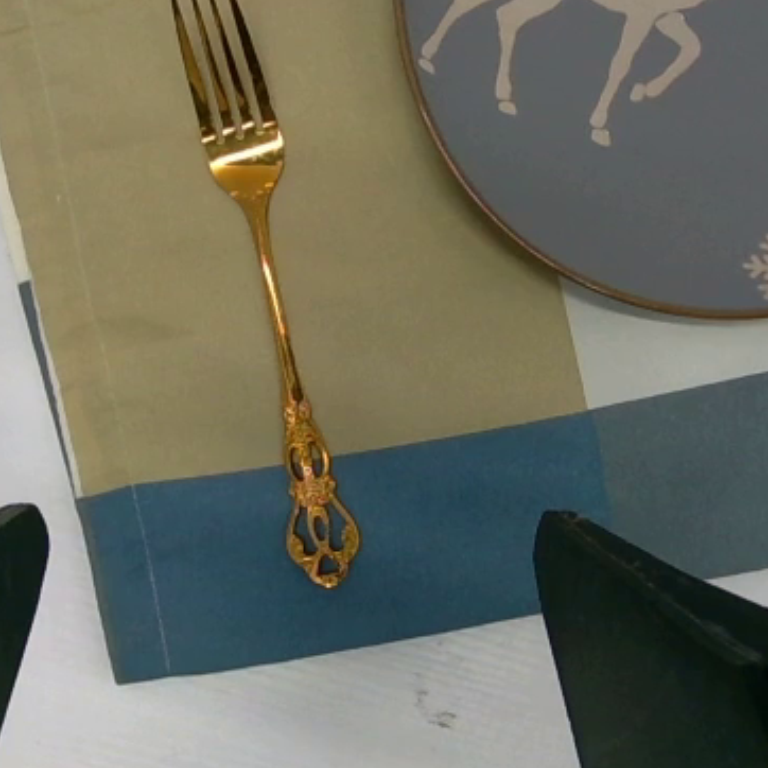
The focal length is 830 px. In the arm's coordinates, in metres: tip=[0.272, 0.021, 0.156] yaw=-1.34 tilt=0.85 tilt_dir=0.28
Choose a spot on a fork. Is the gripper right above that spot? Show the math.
Fork: pixel (247, 149)
Where the gripper would land: (329, 466)
Offset right in the image ≈ -0.029 m
Offset up in the image ≈ 0.108 m
Image right, in the arm's axes = (cos(yaw), sin(yaw)) = (cos(-1.34), sin(-1.34)) = (0.229, -0.973)
Image up, in the arm's axes = (-sin(yaw), cos(yaw)) = (0.973, 0.229)
Move = offset right × image right + offset up × image up = -0.029 × (0.229, -0.973) + 0.108 × (0.973, 0.229) = (0.098, 0.053) m
Target = tip + move = (0.272, 0.021) + (0.098, 0.053) = (0.370, 0.074) m
Distance to move = √(0.098² + 0.053²) = 0.111 m
Lined up (within 0.02 m)? 0.111 ≥ 0.02, so no
